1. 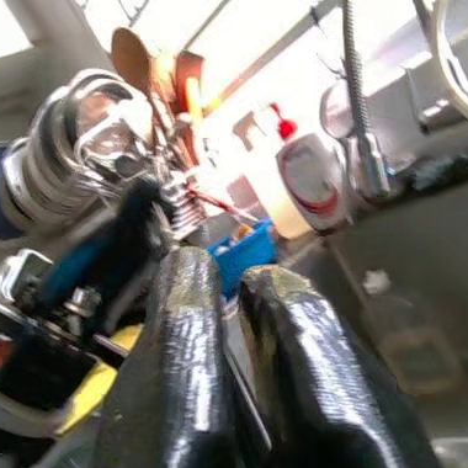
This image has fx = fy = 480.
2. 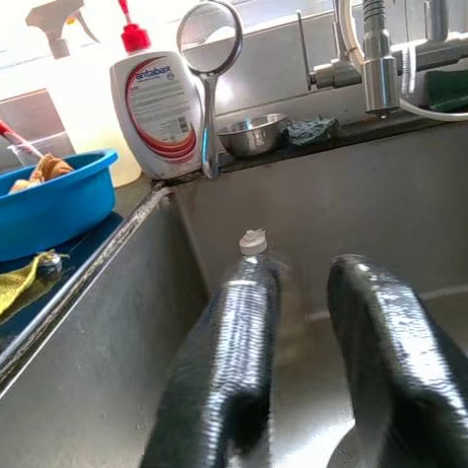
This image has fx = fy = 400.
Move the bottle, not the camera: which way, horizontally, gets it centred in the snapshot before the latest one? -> left
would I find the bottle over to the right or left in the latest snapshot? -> left
